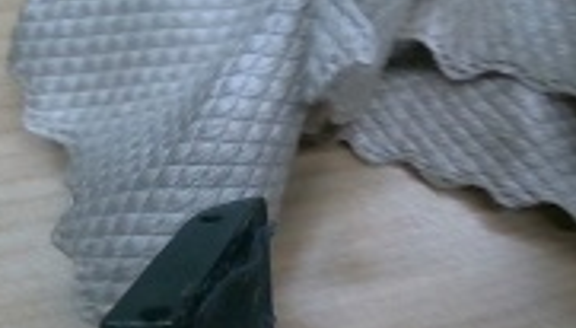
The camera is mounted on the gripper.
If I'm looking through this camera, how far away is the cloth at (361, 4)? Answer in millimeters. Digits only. 101
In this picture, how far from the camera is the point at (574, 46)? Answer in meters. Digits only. 0.100
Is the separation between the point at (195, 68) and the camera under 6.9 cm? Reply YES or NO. NO
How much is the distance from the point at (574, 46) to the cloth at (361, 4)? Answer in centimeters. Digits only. 3.2
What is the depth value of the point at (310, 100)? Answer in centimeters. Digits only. 10.1
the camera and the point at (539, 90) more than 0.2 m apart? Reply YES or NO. NO
